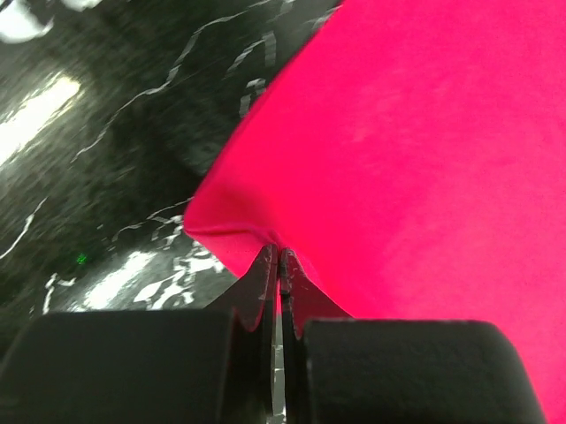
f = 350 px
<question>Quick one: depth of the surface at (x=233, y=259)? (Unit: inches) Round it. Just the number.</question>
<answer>8</answer>
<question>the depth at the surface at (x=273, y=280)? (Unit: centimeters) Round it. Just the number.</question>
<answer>11</answer>
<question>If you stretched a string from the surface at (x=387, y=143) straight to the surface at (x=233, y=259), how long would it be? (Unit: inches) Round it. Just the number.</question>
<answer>5</answer>
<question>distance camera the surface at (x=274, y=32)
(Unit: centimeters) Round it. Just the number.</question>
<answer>19</answer>
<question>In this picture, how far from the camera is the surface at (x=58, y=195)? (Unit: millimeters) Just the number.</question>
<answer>164</answer>
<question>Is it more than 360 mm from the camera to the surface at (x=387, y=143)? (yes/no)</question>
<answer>no</answer>
